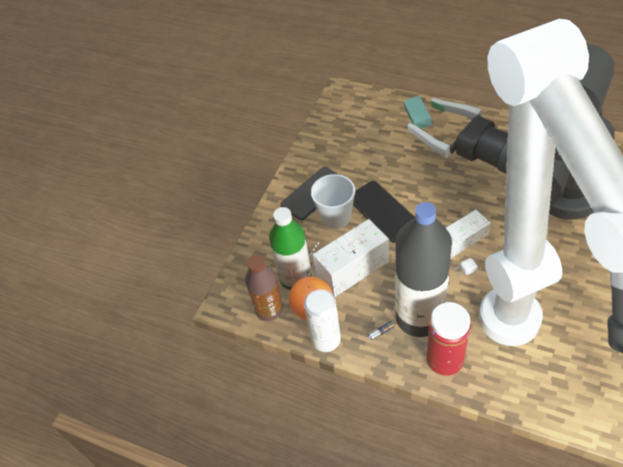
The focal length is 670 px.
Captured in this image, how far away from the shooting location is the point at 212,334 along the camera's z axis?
1995 millimetres

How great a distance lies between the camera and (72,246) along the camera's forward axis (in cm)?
225.0

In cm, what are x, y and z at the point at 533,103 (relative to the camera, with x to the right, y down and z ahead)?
(27.4, -16.1, 83.4)

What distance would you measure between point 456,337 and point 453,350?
0.126ft

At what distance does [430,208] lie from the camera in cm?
99.3

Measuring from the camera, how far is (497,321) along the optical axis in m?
1.179

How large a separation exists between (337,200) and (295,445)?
73.3 centimetres

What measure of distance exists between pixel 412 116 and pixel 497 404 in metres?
0.590

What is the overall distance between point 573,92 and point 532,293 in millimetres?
393

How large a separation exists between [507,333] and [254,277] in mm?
448

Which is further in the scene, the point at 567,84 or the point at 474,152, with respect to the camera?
the point at 474,152

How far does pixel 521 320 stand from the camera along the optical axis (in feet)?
3.800

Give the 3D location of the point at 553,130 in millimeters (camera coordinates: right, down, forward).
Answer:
(297, -127, 830)

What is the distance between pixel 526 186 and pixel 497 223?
0.426m

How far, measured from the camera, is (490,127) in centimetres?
128.5

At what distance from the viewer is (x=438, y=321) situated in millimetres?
1062

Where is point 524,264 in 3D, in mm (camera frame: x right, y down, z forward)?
(327, 48, 1035)

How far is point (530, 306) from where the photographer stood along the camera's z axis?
1.135m

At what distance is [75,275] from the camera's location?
217.6 centimetres
